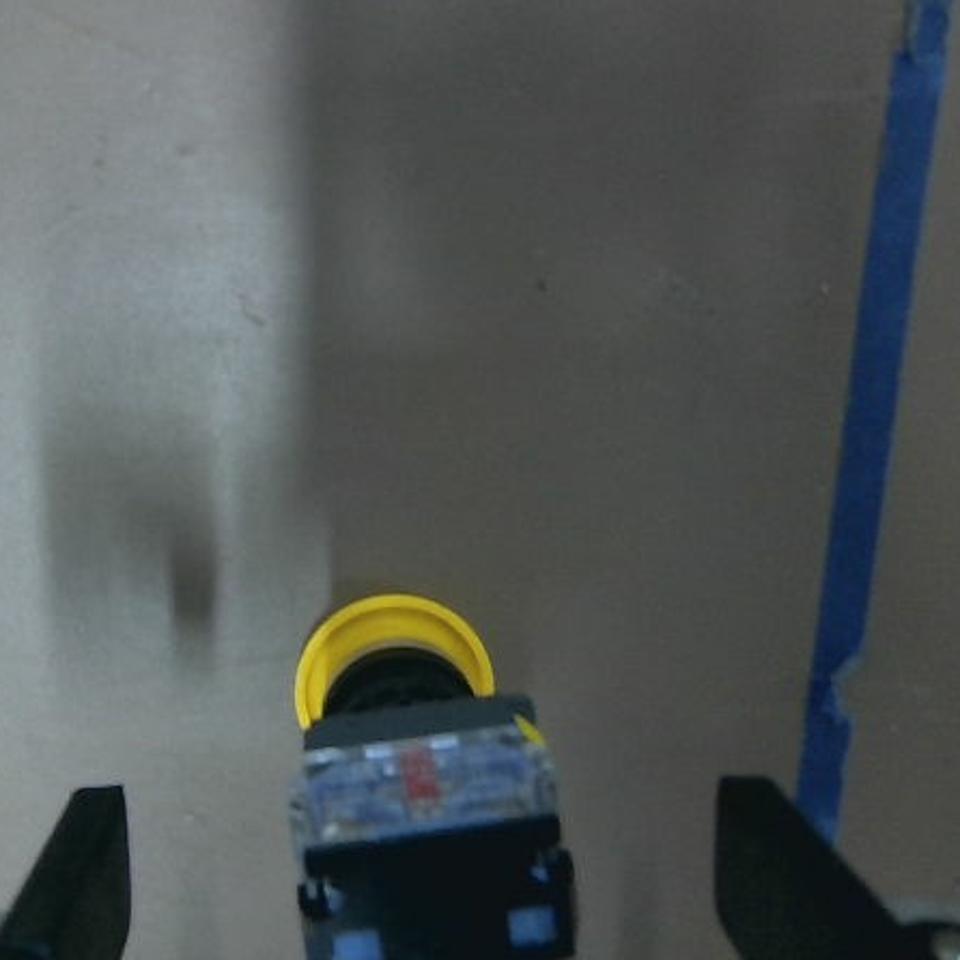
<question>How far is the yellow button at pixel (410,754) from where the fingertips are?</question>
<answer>29 millimetres.</answer>
